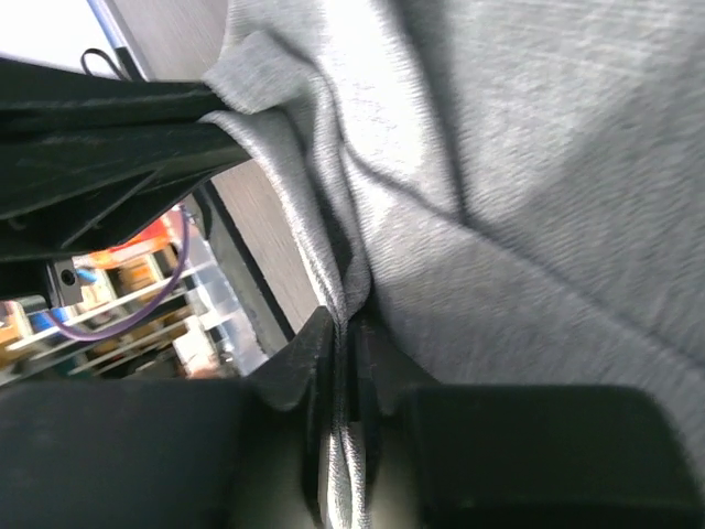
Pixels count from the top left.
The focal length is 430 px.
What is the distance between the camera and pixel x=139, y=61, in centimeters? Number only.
38.0
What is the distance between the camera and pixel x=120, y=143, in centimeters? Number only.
11.6
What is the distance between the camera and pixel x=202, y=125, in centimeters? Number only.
13.0
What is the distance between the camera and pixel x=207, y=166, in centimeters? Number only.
14.6
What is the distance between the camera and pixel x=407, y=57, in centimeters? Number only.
8.7
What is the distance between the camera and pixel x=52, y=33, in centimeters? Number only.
50.1
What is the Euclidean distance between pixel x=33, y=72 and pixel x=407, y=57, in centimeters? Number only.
9.4
